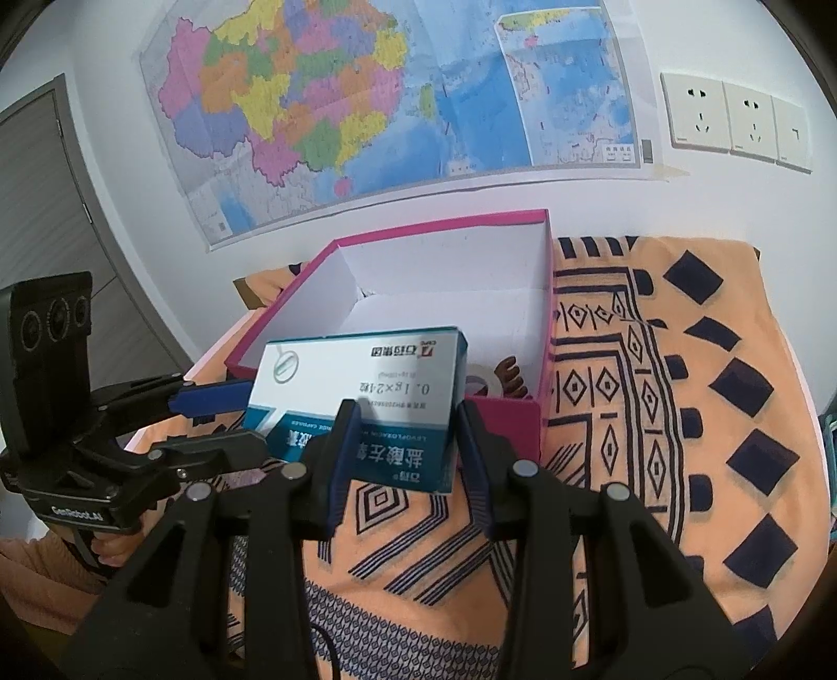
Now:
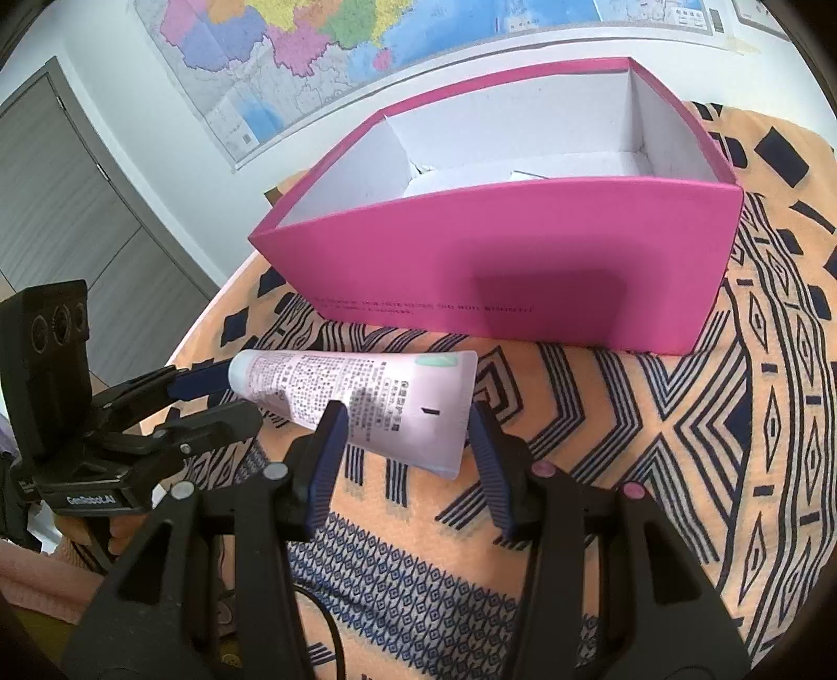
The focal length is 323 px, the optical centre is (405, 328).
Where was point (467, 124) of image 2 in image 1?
[405, 261]
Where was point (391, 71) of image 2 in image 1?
[348, 198]
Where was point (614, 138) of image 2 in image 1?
[528, 278]
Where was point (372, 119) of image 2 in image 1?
[328, 248]
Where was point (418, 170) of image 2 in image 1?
[363, 294]
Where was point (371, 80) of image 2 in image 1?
[332, 203]
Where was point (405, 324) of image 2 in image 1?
hidden
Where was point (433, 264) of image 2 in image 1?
hidden
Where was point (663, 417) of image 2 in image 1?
hidden
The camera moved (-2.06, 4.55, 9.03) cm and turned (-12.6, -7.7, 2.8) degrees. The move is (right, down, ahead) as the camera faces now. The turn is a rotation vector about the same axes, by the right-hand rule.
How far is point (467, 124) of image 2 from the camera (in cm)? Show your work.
Match in image 1: (405, 261)
Lens distortion: too large to triangulate
Depth by eye ≈ 29.9 cm
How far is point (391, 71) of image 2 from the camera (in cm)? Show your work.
Match in image 1: (348, 198)
Lens distortion: too large to triangulate
Depth by eye ≈ 32.4 cm
